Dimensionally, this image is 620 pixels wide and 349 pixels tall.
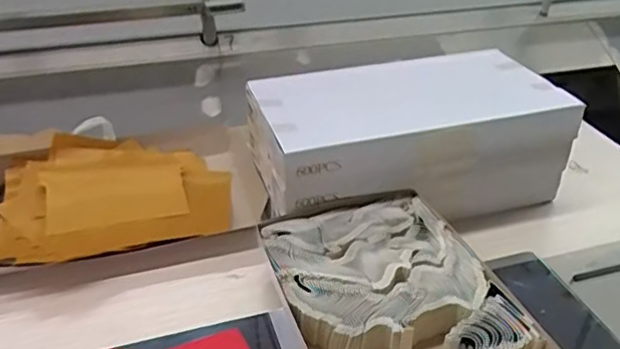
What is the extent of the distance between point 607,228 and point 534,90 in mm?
166

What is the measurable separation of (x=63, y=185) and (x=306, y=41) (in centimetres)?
64.8

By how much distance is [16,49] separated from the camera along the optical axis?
3.352ft

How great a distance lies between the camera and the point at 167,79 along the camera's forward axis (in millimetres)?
1072

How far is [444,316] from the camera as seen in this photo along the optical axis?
0.443 m

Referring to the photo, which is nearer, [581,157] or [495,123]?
[495,123]

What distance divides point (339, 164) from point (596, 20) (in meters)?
1.056

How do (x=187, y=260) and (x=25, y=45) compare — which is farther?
(x=25, y=45)

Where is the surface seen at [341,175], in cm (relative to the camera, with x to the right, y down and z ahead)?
(2.9, 0.0, 53.6)

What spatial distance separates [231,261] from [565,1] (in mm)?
1135

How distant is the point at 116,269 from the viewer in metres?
0.541

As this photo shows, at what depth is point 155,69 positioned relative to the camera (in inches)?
42.49

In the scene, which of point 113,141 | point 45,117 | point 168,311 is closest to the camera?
point 168,311

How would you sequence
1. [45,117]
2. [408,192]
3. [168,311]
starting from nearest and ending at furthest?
[168,311] < [408,192] < [45,117]

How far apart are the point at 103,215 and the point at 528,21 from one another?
3.445 ft

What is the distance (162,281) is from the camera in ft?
1.777

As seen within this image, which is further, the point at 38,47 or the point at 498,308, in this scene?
the point at 38,47

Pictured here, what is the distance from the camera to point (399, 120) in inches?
23.37

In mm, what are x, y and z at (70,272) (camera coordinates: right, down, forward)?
(-219, 90, 533)

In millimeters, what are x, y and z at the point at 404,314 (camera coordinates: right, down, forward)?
(71, 105, 437)

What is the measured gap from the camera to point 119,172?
2.069 feet

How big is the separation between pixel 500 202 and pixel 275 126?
251 millimetres

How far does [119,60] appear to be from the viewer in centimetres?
105.7
